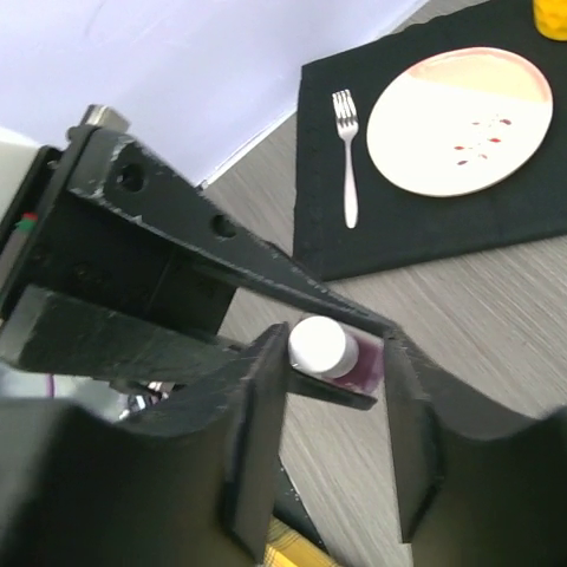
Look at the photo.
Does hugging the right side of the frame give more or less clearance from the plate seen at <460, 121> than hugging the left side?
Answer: Less.
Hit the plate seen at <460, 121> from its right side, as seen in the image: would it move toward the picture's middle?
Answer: Yes.
